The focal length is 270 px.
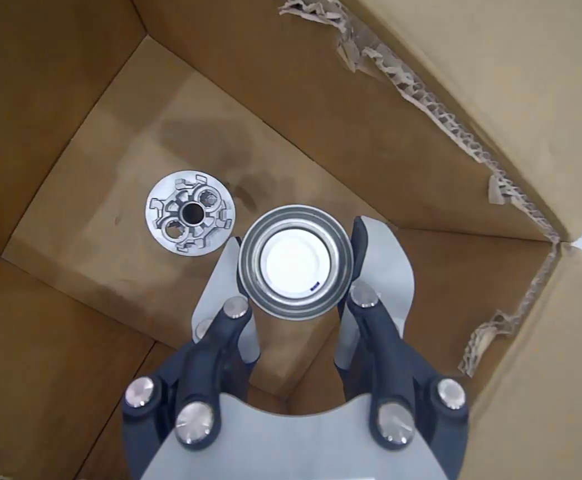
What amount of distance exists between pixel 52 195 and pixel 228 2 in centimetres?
20.2

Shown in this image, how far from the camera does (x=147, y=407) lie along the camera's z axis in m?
0.067

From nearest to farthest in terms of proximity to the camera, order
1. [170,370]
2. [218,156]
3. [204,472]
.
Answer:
1. [204,472]
2. [170,370]
3. [218,156]

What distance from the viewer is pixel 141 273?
23.6 cm

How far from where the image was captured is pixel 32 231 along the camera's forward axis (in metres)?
0.218

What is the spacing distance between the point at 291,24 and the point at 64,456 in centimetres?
23.0

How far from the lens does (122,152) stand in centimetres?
22.2

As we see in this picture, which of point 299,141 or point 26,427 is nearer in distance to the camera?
point 26,427

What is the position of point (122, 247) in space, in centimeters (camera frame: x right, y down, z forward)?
(-14.1, 0.8, 23.1)

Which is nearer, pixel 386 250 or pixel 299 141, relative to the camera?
pixel 386 250

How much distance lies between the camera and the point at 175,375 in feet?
0.256

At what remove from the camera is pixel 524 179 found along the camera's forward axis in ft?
0.374

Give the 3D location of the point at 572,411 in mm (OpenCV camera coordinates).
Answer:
(150, 93, 127)

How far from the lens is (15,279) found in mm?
207

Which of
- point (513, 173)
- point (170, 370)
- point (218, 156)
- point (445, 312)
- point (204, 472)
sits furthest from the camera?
point (218, 156)

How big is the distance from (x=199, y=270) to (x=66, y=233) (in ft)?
0.355

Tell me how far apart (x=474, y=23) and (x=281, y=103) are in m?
0.122

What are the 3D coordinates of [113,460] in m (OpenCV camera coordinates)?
(-0.096, 0.119, 0.148)

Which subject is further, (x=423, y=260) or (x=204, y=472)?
(x=423, y=260)

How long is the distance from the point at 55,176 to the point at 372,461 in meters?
0.277

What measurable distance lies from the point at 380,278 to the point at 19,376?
20.0 cm

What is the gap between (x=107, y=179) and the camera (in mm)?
223

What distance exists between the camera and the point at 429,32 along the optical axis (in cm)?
9.3
